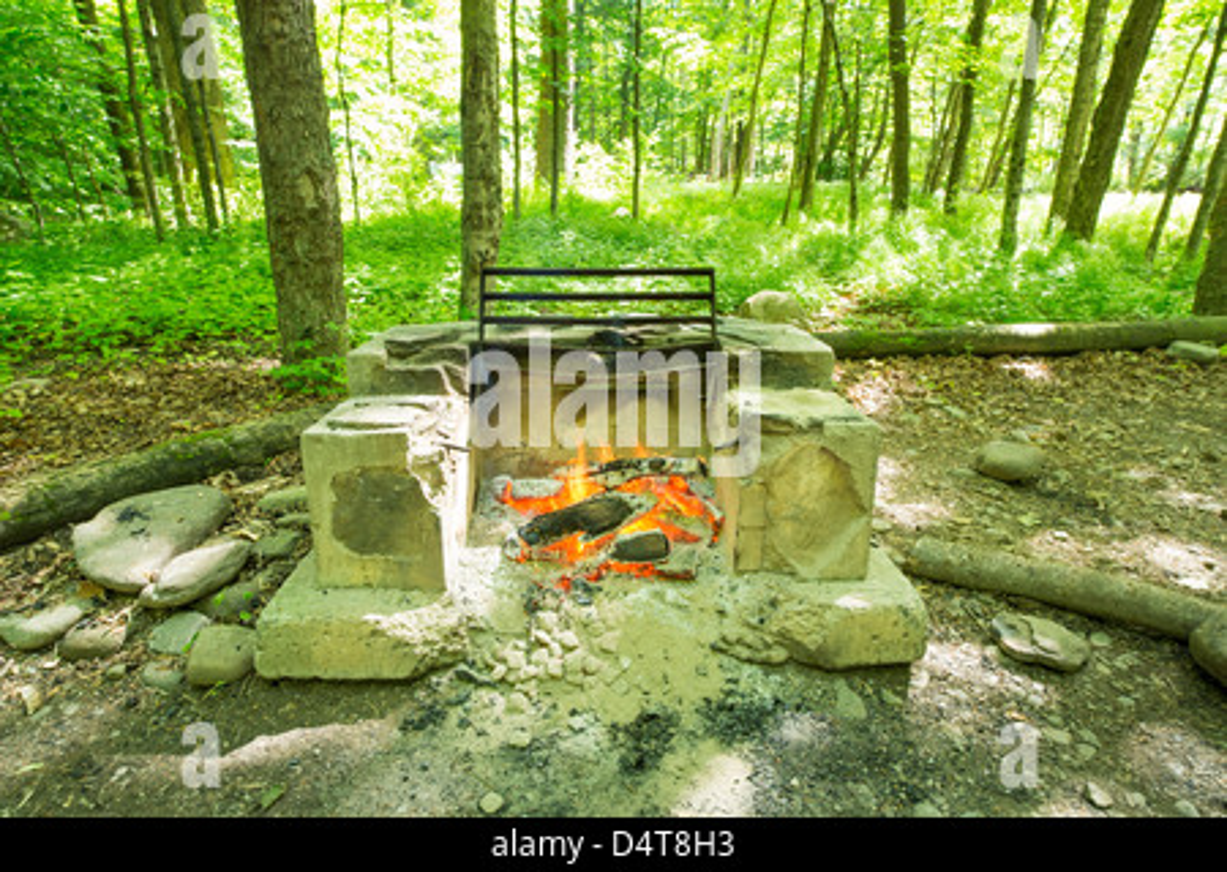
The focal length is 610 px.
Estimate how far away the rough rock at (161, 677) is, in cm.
246.5
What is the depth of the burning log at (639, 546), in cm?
277.0
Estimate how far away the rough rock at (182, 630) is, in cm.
264.5
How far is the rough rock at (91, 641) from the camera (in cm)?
259.6
